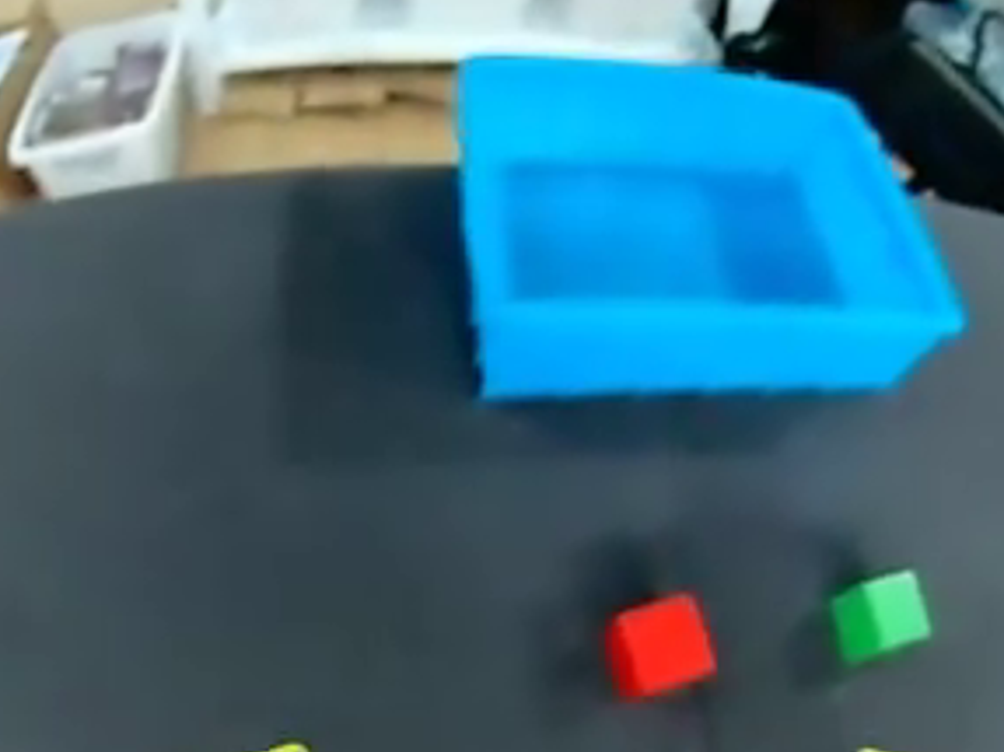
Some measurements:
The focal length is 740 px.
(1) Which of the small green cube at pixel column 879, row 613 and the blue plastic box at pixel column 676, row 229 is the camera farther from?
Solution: The blue plastic box.
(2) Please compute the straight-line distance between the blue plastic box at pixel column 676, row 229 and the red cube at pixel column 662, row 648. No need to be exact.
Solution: 236 mm.
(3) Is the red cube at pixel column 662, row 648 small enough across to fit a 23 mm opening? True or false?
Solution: False.
